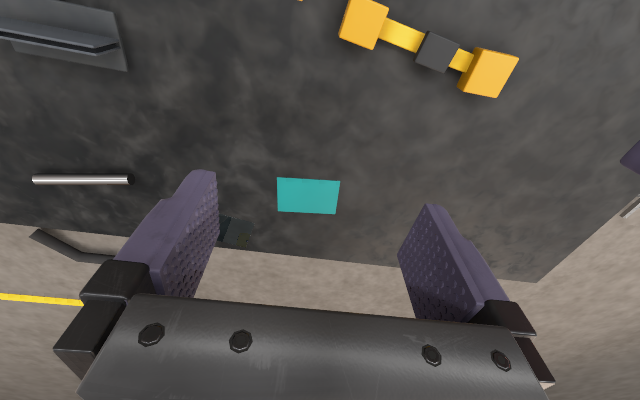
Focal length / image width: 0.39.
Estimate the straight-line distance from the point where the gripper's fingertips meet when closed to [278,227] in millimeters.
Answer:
364

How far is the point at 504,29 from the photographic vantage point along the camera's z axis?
299 millimetres

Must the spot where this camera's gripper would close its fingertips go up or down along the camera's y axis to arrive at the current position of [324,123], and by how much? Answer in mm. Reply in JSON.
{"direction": "up", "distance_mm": 113}

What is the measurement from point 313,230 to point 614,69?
460 millimetres

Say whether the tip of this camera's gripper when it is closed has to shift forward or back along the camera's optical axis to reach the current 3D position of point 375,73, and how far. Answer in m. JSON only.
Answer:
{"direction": "forward", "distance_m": 0.195}

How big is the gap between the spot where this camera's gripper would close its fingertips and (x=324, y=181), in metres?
0.293

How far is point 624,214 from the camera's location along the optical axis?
64.50 inches

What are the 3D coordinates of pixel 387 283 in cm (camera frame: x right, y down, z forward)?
(53.7, 66.4, 212.0)

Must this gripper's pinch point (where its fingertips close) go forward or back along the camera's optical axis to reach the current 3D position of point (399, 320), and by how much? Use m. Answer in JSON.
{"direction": "back", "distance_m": 0.064}

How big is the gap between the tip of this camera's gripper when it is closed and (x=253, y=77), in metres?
0.265

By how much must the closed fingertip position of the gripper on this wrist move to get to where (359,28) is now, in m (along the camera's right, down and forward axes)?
(0.042, -0.188, 0.147)

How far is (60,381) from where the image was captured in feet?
10.989

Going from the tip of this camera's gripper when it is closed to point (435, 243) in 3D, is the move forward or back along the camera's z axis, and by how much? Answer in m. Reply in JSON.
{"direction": "back", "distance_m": 0.019}

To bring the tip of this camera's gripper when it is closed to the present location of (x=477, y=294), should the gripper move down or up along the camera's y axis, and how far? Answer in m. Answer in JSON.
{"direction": "down", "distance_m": 0.022}

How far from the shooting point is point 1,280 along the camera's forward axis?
2.052 metres

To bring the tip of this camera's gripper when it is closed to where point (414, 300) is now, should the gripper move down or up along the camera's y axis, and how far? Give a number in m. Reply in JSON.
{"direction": "down", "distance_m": 0.037}

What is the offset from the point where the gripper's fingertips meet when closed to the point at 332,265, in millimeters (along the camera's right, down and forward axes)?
(94, 476, 1844)

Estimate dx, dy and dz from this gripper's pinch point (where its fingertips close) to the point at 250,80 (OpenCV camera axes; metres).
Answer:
(-0.085, -0.157, 0.198)

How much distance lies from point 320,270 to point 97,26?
6.174 ft

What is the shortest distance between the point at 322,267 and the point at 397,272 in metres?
0.576
